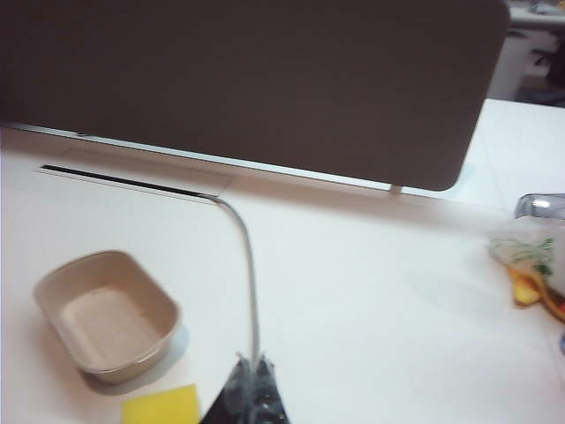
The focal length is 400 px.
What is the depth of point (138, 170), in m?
0.813
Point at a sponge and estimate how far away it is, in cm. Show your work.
Location: (171, 406)
Opposite edges: (122, 404), (197, 404)
Span in pixels = 197 - 122 = 75 px
Actual span ≈ 6.7 cm
Depth = focal length · actual span / span in pixels = 400 · 6.7 / 75 = 35.7 cm
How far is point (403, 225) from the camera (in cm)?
68.2
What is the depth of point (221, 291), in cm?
54.0
